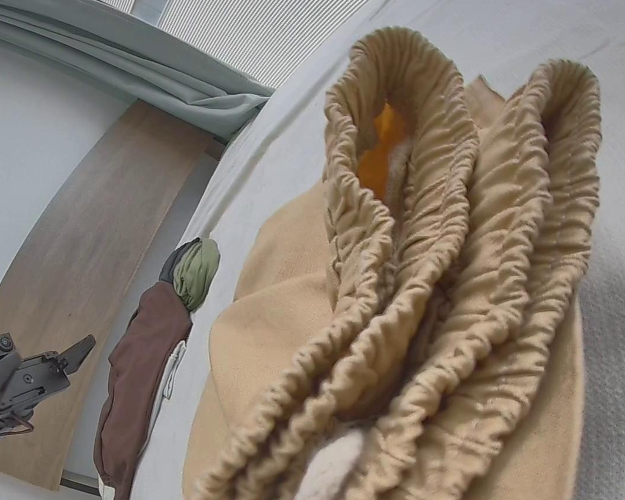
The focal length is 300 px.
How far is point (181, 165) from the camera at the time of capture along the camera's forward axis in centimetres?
122.9

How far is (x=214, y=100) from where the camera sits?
1.169 m

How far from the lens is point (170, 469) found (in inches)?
9.53

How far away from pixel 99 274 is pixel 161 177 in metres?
0.469

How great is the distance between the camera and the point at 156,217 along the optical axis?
107.1 cm

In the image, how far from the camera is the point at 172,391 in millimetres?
367

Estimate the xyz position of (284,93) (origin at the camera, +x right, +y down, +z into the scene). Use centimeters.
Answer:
(-8.3, -48.5, 92.5)

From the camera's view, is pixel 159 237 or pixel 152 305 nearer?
pixel 152 305

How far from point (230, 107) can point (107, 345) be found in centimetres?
98.8

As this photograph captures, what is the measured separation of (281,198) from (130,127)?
1.159 m

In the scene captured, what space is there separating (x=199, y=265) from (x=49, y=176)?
944 millimetres

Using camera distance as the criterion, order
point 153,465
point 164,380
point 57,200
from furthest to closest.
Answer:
point 57,200, point 164,380, point 153,465

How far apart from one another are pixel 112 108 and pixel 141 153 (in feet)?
0.974

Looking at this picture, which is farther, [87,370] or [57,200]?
[57,200]

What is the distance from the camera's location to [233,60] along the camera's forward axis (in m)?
1.156

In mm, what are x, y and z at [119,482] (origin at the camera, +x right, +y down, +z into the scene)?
(-330, 369, 353)

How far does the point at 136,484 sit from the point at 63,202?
3.195ft

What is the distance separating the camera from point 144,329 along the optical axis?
48.4 centimetres

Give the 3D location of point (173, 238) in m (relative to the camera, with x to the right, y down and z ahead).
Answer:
(-0.511, -0.057, 1.078)

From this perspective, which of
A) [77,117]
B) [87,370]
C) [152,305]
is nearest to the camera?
[152,305]

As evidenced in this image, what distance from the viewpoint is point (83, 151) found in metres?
1.017

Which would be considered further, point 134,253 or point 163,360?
point 134,253

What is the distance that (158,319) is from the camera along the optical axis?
482 millimetres
